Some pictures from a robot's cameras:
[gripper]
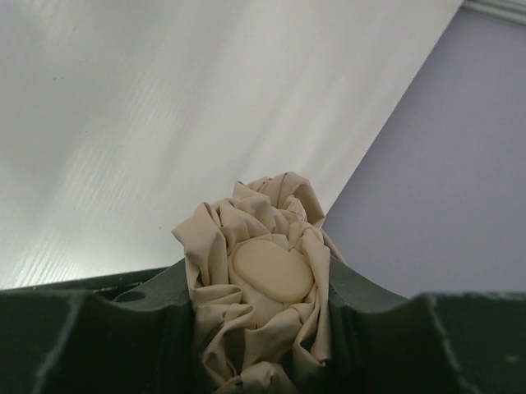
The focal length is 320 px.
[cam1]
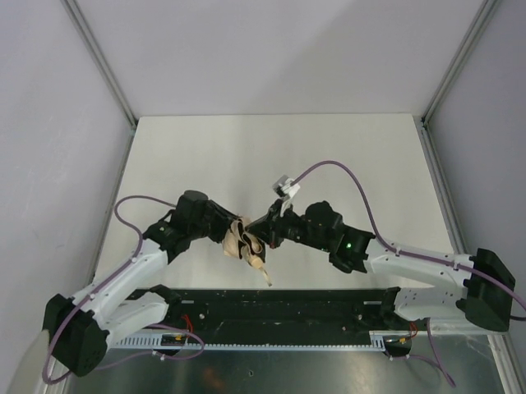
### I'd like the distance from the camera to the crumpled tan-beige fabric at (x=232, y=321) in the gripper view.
Approx. 7.8 centimeters.

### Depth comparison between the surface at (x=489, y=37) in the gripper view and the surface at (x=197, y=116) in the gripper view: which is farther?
The surface at (x=489, y=37) in the gripper view.

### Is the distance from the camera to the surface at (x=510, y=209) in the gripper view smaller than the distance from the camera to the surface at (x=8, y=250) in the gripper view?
No.

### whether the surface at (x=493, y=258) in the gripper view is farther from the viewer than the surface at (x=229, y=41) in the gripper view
Yes.

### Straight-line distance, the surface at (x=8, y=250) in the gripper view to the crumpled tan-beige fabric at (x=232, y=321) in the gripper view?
Approx. 19.0 centimeters.

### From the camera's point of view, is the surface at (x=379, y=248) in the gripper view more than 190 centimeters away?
No.

